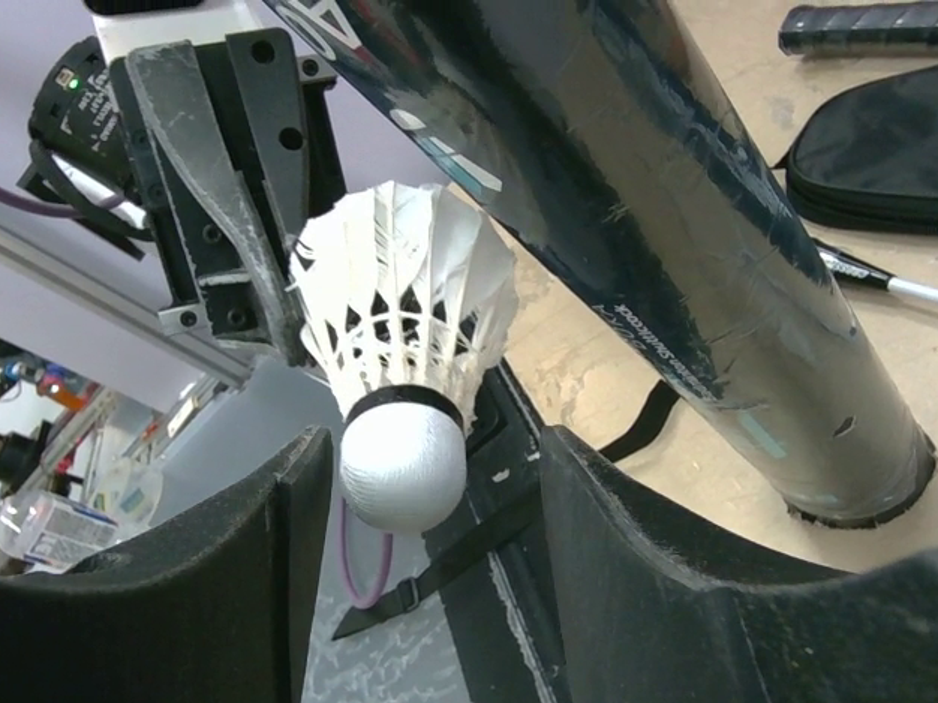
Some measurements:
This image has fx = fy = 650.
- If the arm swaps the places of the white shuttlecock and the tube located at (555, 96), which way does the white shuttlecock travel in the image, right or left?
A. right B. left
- A.
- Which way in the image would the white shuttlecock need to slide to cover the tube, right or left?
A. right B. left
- A.
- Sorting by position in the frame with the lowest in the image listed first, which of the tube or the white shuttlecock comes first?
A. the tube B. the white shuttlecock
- B.
